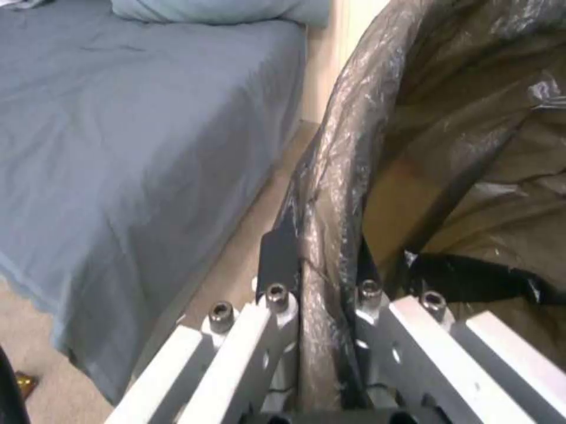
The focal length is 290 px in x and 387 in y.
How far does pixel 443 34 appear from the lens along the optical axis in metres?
0.153

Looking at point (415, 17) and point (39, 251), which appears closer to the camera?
point (415, 17)

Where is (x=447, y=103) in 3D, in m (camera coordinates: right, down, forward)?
(0.103, -0.053, 0.179)

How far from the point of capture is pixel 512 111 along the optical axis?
6.88 inches

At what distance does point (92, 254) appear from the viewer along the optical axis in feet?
1.162

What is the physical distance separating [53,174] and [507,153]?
0.531 metres

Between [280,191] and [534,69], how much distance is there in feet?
2.279

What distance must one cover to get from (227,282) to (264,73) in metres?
0.355

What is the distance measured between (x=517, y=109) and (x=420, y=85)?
0.063 meters

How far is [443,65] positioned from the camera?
164mm

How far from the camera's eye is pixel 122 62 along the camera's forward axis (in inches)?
25.42

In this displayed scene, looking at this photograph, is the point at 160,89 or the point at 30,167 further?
the point at 160,89

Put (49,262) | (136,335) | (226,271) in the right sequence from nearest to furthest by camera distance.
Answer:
1. (49,262)
2. (136,335)
3. (226,271)

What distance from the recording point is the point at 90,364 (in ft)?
1.243

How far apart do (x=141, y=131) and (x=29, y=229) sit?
18.2cm

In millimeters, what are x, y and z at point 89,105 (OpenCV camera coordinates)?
(-359, -156, 532)

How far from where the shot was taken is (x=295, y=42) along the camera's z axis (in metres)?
0.736

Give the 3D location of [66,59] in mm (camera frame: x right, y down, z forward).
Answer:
(-506, -279, 670)

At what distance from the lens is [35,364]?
585 millimetres

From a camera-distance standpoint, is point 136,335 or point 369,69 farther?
point 136,335

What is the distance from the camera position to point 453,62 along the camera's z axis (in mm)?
163

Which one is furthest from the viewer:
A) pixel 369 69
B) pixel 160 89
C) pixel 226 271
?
pixel 226 271
